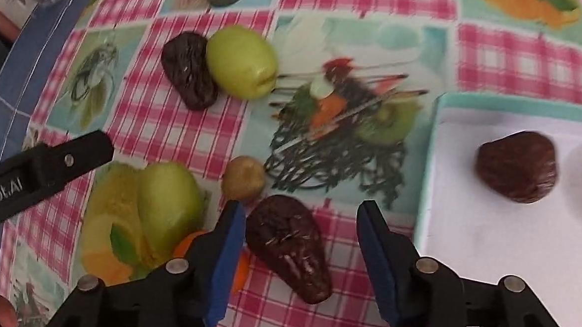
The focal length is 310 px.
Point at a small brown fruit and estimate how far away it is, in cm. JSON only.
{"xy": [244, 178], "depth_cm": 14.9}
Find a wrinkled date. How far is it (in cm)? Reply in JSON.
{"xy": [189, 69], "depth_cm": 17.6}
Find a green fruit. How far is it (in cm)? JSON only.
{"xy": [242, 62], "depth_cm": 15.7}
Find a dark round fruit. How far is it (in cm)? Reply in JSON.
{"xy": [517, 166], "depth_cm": 10.8}
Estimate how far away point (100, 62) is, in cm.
24.3
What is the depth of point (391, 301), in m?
0.062
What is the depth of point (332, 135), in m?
0.164
